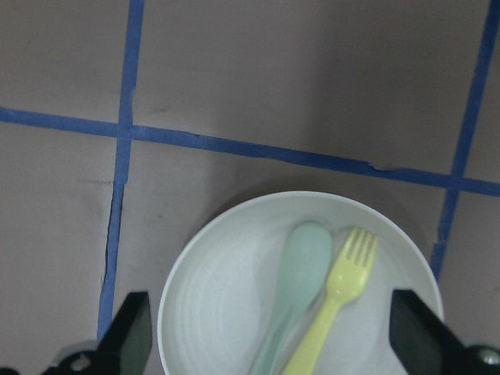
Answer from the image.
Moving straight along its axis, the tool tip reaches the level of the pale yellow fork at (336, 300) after 11.1 centimetres.
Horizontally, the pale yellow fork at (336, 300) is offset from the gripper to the right.
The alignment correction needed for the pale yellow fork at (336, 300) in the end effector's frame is 5.2 centimetres to the right and 5.1 centimetres down.
